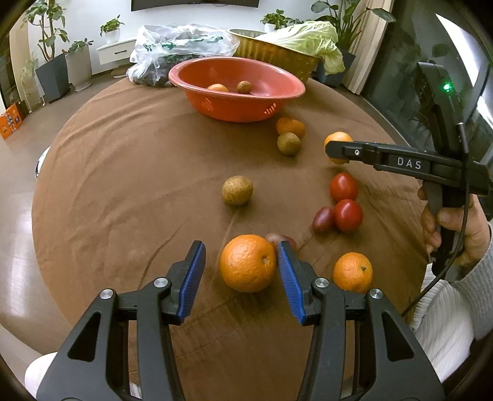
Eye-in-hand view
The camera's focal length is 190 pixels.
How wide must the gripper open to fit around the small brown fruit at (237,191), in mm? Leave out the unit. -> 29
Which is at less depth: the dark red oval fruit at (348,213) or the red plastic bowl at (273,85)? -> dark red oval fruit
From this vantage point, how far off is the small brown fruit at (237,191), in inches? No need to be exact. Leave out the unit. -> 7
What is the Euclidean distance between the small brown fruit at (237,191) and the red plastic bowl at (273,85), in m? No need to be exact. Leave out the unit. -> 0.26
